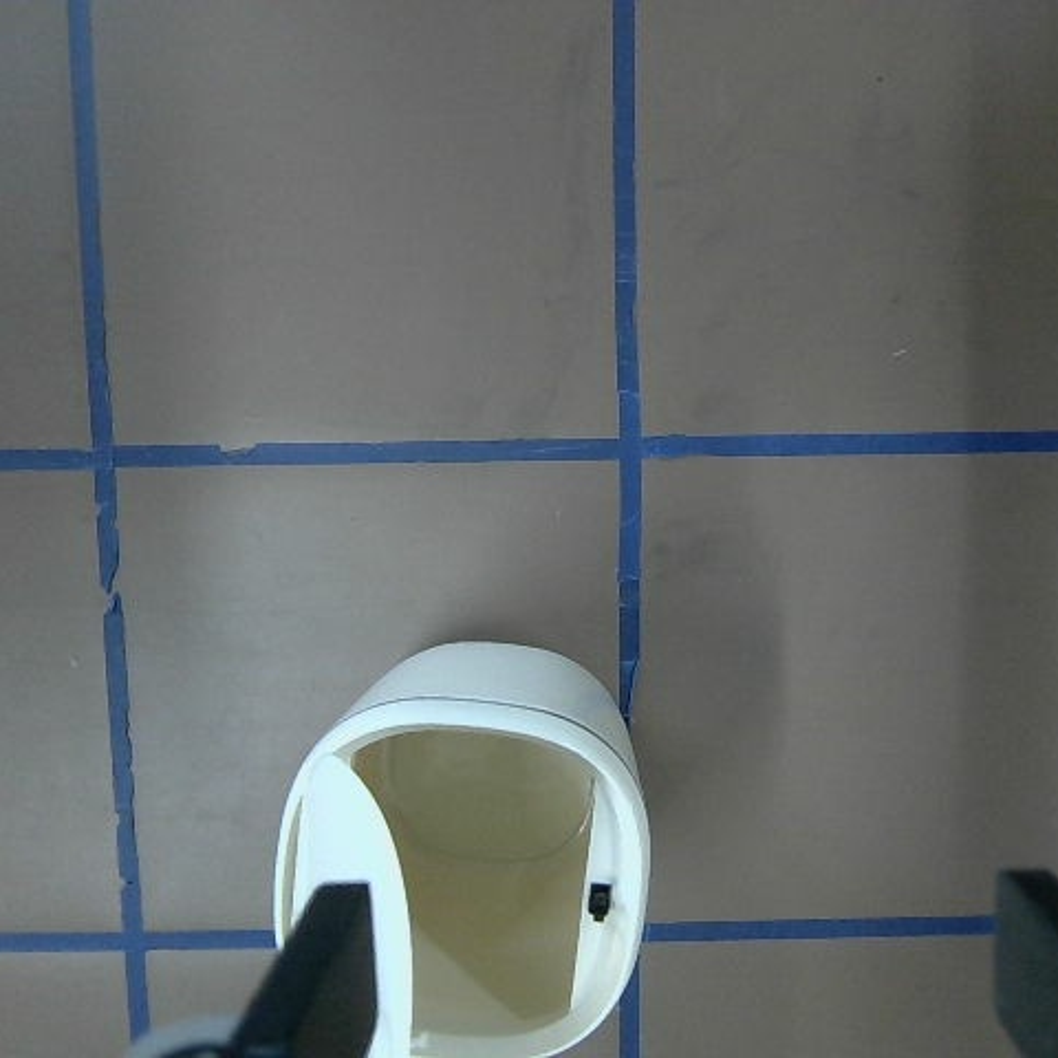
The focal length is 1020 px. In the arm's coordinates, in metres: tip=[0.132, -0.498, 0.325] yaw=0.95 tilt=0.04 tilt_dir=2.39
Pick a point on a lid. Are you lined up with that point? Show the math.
Lid: pixel (344, 838)
Where the gripper would land: (627, 614)
Offset right in the image ≈ -0.095 m
Offset up in the image ≈ -0.047 m
Image right, in the arm's axes = (cos(yaw), sin(yaw)) = (cos(0.95), sin(0.95)) = (0.582, 0.813)
Image up, in the arm's axes = (-sin(yaw), cos(yaw)) = (-0.813, 0.582)
Move = offset right * image right + offset up * image up = -0.095 * (0.582, 0.813) + (-0.047) * (-0.813, 0.582) = (-0.017, -0.105) m
Target = tip + move = (0.132, -0.498) + (-0.017, -0.105) = (0.115, -0.603) m
Distance to move = sqrt((-0.017)^2 + (-0.105)^2) = 0.106 m
Lined up (within 0.02 m)? 0.106 >= 0.02, so no
